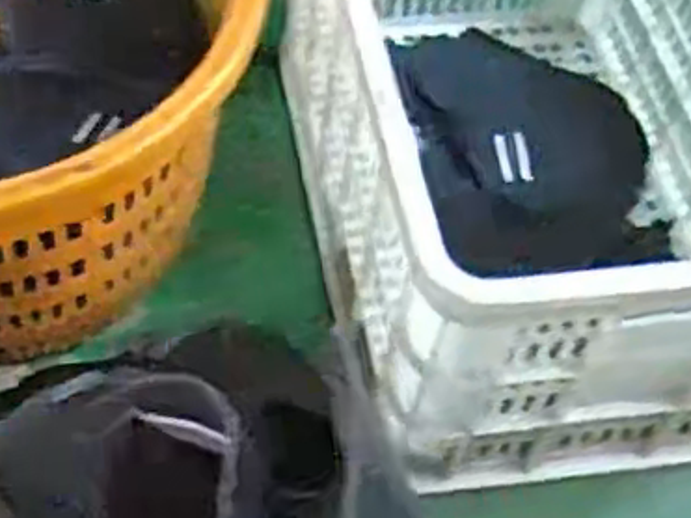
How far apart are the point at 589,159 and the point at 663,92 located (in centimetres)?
9.3

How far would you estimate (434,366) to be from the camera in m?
0.77

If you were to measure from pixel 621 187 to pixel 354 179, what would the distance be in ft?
0.99

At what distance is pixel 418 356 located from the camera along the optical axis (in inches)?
30.73

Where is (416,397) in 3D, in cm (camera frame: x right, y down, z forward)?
(4.8, 9.6, 81.6)

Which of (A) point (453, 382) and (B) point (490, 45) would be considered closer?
(A) point (453, 382)

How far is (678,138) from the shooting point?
3.512 ft

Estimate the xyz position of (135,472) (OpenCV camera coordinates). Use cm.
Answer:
(-17.3, 17.4, 93.9)

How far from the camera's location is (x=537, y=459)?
91.7 centimetres

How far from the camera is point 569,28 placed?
120.4 centimetres

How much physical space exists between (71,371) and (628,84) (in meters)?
0.60

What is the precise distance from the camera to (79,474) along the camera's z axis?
3.044 ft

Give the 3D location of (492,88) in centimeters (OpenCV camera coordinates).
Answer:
(14.6, -17.0, 114.6)

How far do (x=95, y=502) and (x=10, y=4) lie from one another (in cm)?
55.2

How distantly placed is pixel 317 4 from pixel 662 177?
0.37 m

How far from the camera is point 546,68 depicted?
1.19 m

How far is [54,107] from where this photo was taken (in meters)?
1.05

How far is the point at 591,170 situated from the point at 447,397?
0.36 metres

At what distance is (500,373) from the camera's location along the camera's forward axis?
2.610 ft
